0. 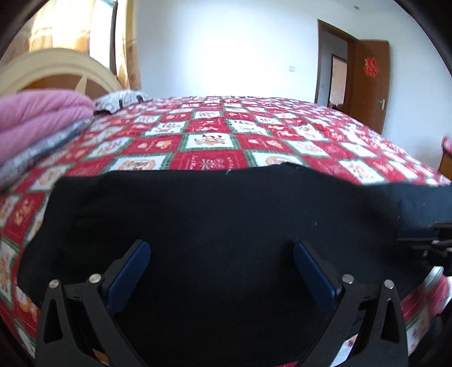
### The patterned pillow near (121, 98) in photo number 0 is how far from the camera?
The patterned pillow near (121, 98) in photo number 0 sits about 789 mm away.

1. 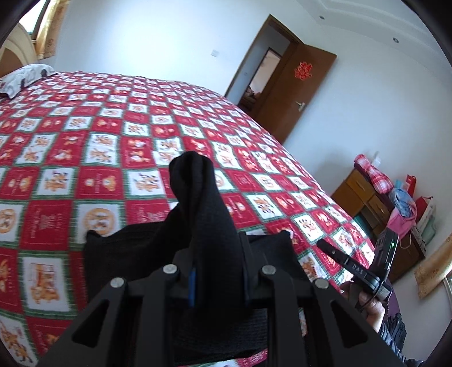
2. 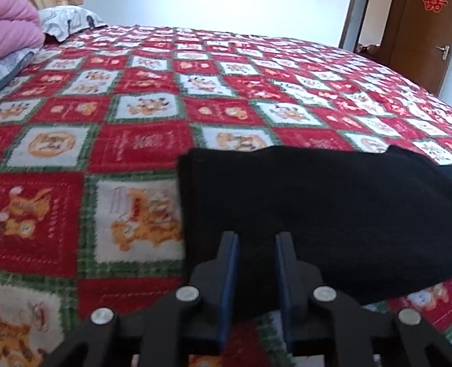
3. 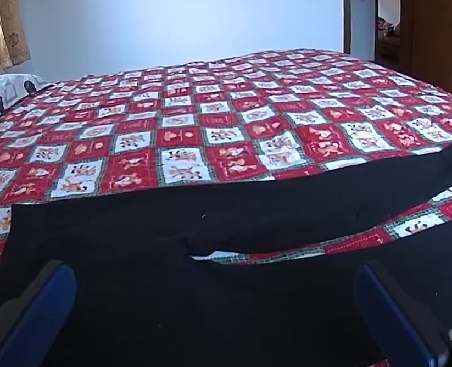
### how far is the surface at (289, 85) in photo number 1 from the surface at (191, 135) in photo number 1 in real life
Around 2585 mm, point to point.

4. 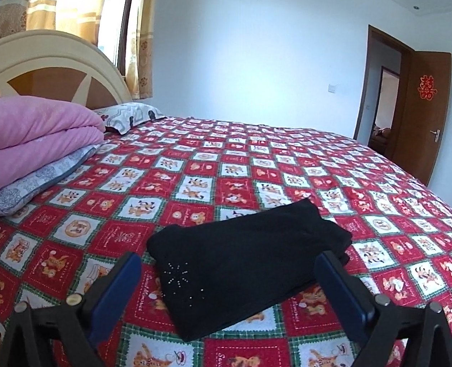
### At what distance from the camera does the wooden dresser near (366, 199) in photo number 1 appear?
Roughly 1238 mm from the viewpoint.

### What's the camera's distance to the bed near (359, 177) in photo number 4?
It's 703 mm away.

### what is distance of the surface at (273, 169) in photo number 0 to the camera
About 155 mm from the camera.

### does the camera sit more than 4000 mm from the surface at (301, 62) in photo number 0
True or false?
false

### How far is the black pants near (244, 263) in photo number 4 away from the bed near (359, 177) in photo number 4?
Straight line: 649 mm.

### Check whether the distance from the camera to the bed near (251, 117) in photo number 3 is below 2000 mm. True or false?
true

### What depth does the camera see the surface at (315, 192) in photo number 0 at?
142 mm.

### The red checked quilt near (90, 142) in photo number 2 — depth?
Close to 243 mm.

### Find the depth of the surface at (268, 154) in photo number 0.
Close to 241 mm.

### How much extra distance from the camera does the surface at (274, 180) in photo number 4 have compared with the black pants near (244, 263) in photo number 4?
Just about 342 mm.

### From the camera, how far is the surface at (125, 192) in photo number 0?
About 122 mm.

